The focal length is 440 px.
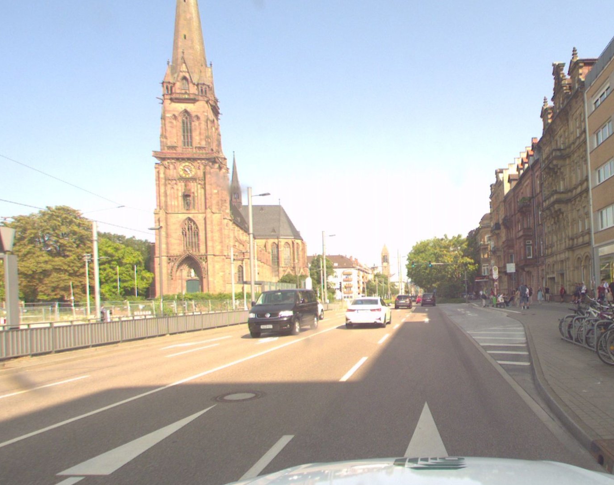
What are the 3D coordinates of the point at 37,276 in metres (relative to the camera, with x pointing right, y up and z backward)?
(-40.00, -5.98, -81.42)

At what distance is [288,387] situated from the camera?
23.8 ft

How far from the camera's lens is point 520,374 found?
6.98 metres

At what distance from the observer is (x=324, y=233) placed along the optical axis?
50.0 m

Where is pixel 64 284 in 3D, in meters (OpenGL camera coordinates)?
(-36.22, -7.16, -81.03)

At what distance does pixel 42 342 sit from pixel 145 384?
7625mm

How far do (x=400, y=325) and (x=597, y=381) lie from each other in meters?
15.4

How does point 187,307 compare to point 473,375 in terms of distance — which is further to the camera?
point 187,307

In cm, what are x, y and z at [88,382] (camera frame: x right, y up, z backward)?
(-408, -277, -971)

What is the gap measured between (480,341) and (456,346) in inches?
52.6

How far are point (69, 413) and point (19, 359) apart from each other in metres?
8.44

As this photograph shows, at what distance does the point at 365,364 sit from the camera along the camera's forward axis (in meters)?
9.21

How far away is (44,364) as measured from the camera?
549 inches

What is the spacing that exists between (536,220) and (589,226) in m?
16.2

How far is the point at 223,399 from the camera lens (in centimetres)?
678

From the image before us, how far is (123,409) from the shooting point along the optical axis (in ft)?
21.9

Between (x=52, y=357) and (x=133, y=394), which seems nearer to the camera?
(x=133, y=394)

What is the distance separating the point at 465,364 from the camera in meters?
8.26

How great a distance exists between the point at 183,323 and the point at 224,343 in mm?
5889

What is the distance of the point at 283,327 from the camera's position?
59.0 feet

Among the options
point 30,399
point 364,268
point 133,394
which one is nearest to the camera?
point 133,394

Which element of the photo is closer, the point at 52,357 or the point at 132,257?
the point at 52,357

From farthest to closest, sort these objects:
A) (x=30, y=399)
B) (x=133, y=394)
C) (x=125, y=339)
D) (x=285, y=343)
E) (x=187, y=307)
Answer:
1. (x=187, y=307)
2. (x=125, y=339)
3. (x=285, y=343)
4. (x=30, y=399)
5. (x=133, y=394)
